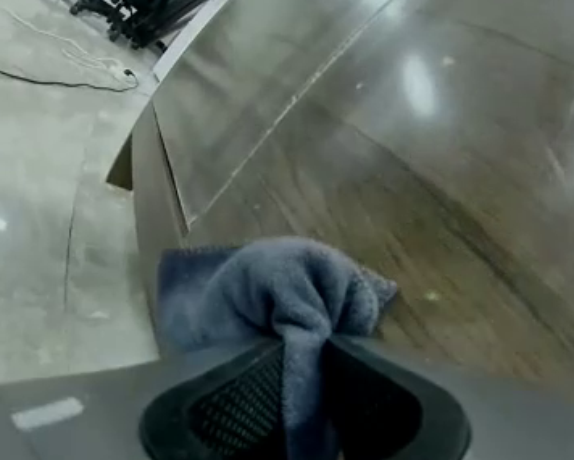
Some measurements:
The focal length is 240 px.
Which lies at a shorter distance from the camera: pixel x=279, y=407 or pixel x=376, y=81? Pixel x=279, y=407.
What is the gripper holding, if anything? A blue-grey cloth
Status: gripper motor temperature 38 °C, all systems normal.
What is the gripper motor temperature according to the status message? The gripper motor temperature is 38 °C.
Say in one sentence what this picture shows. A gripper is holding a fuzzy cloth at the edge of a glossy, wood-patterned surface, with a pale floor beside it.
Range to the blue-grey cloth at x=266, y=286? Approx. 10.1cm.
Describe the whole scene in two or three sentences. A gripper with two dark fingers holds a soft blue-grey cloth over a shiny brownish surface with a wood-like grain. To the left, past the edge of the surface, is a pale floor with a dark line running along it. Near the top left there are some thin cables and a black object on the floor.
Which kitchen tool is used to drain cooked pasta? A colander
